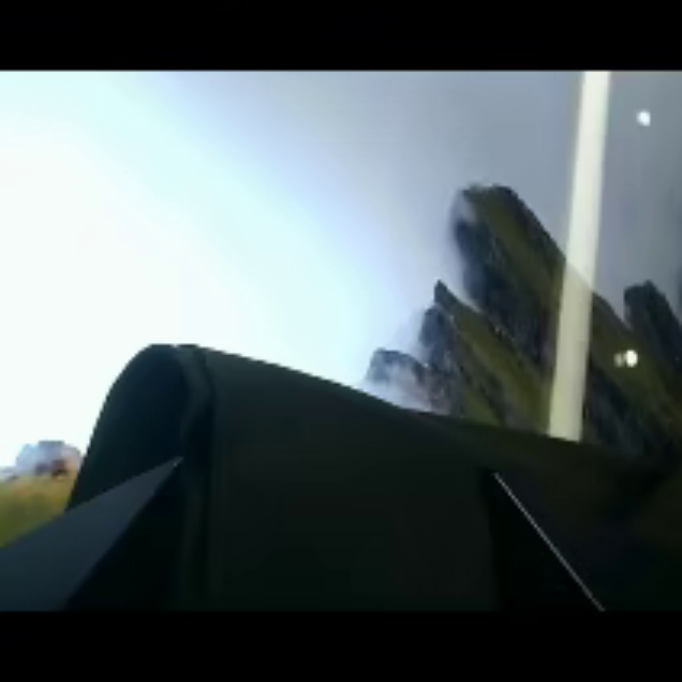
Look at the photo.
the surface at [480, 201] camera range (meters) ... 0.38
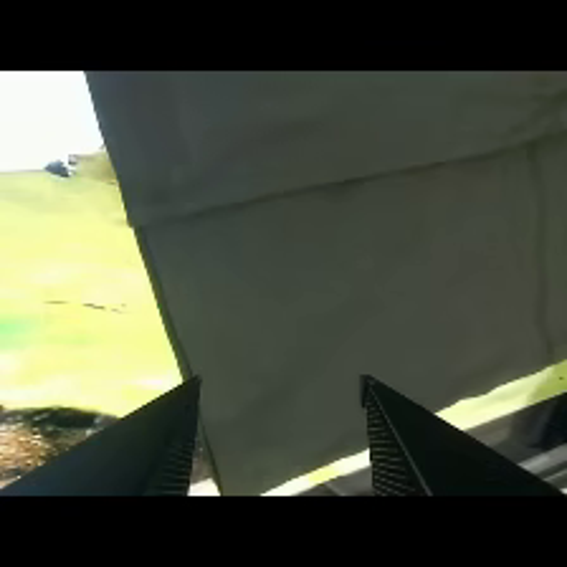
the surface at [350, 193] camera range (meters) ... 0.37
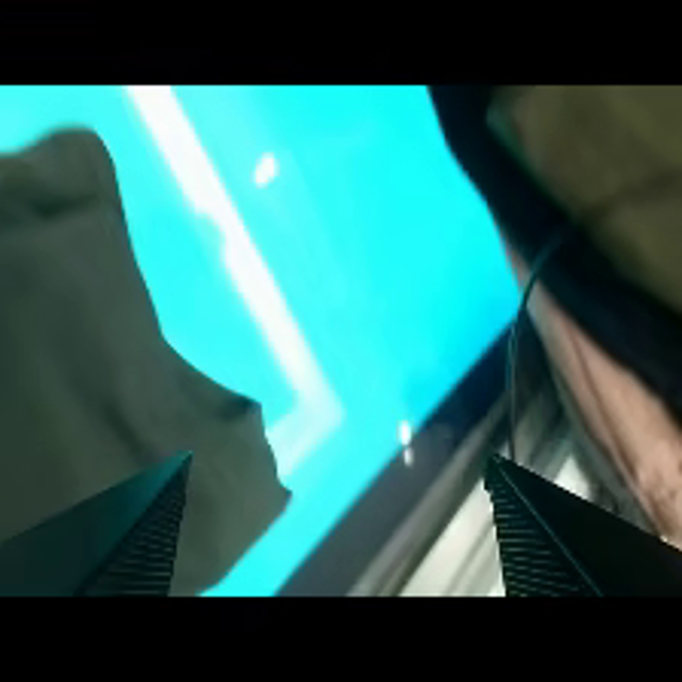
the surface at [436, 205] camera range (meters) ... 0.52
